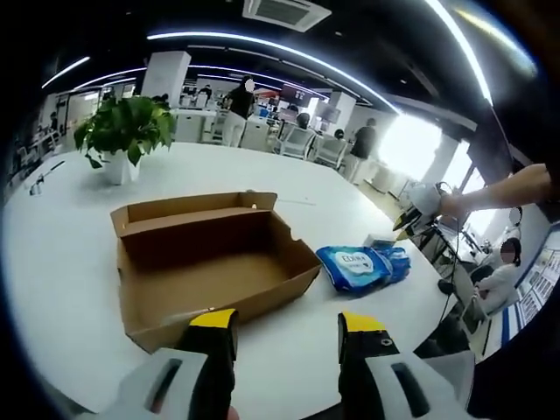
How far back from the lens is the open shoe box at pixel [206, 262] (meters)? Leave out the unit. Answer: 0.318
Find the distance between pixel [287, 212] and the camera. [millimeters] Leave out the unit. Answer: 559
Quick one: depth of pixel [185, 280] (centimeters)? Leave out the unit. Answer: 27.3
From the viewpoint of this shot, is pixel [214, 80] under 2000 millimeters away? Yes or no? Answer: no
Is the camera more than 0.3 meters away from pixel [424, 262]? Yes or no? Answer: yes
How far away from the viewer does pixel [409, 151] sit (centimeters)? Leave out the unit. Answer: 347.0
